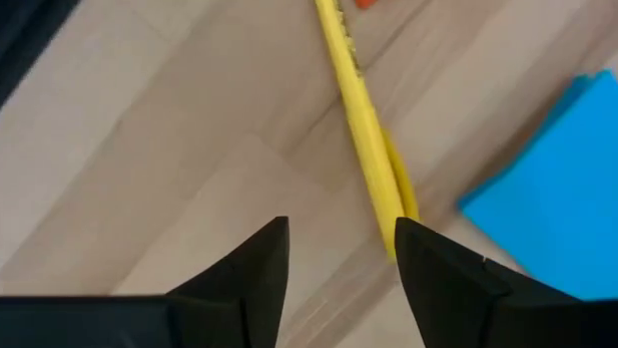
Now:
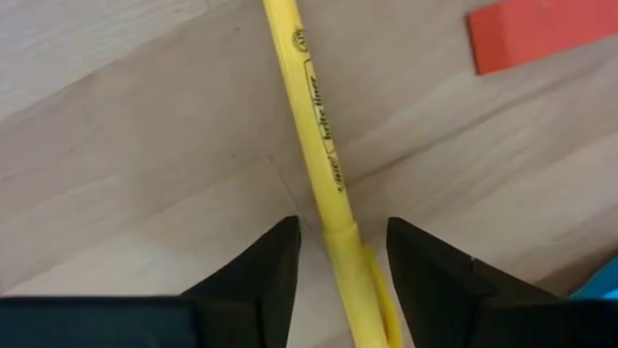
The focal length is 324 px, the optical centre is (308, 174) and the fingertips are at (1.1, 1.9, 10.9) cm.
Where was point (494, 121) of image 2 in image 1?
[408, 31]
